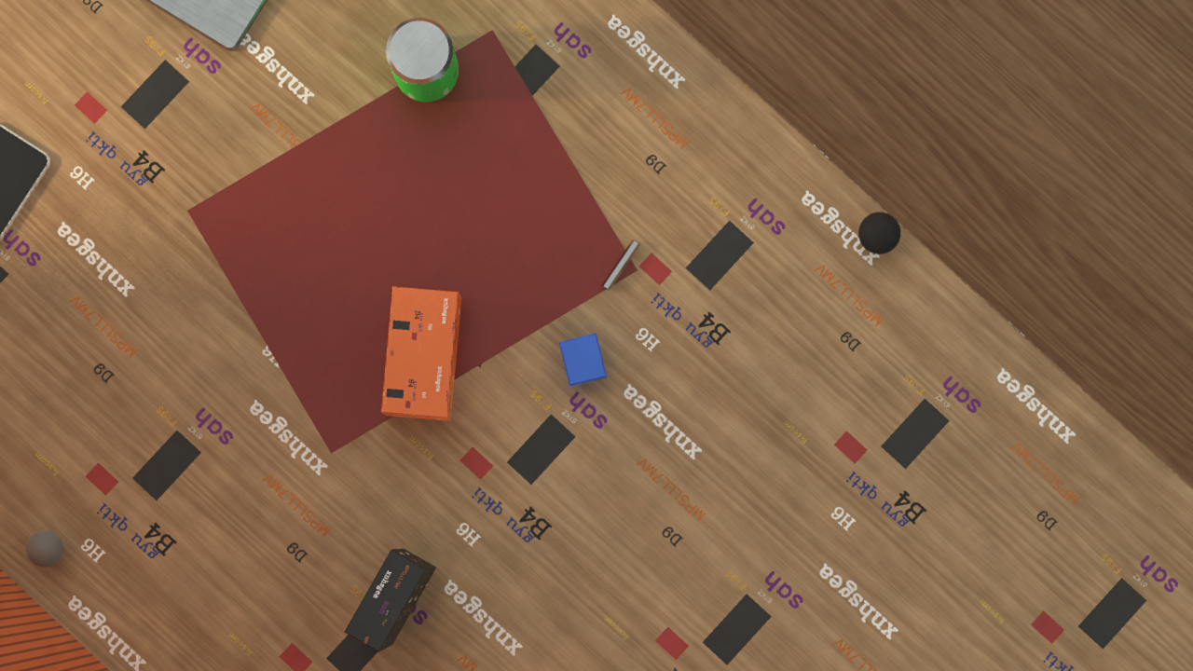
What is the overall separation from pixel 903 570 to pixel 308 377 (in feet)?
2.075

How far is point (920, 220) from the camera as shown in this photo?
358.6 cm

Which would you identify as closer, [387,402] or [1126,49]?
[387,402]

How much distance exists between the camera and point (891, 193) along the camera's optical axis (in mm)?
3589

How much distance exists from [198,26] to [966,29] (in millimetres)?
1138

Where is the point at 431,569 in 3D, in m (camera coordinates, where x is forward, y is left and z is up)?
(2.771, 0.162, -0.230)

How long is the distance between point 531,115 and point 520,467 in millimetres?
360

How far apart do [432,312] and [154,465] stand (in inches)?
13.02

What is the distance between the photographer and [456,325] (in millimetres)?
2814

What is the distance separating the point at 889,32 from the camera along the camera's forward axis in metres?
3.604

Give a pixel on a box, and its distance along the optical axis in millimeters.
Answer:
(421, 353), 2796 millimeters

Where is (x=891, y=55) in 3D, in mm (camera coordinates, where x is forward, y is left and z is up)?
(3601, -376, 357)

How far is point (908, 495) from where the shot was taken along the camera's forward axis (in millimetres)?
2861

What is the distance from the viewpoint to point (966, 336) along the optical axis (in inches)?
113.08

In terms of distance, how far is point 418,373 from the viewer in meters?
2.794

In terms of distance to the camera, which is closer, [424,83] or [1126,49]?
[424,83]

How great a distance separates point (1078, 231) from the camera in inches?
141.17
